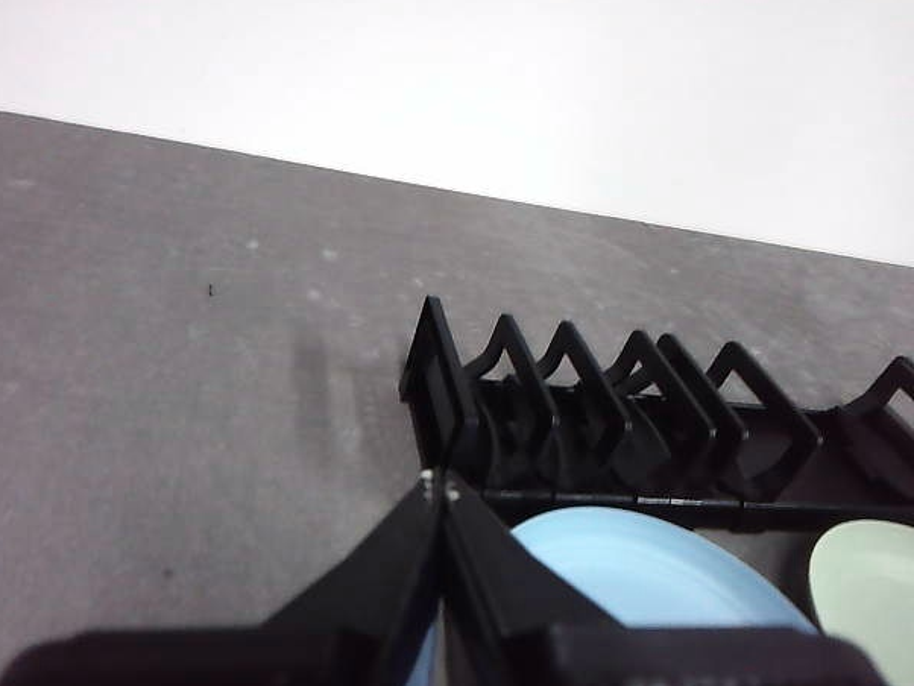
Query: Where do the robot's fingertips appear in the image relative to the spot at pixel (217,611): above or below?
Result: Above.
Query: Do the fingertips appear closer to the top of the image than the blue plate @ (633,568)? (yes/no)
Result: Yes.
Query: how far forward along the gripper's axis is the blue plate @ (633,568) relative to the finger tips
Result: 21 centimetres.
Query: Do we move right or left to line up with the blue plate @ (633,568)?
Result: Right.
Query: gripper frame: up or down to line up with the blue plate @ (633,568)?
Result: Down.
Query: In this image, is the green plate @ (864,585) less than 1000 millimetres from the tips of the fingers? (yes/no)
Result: Yes.
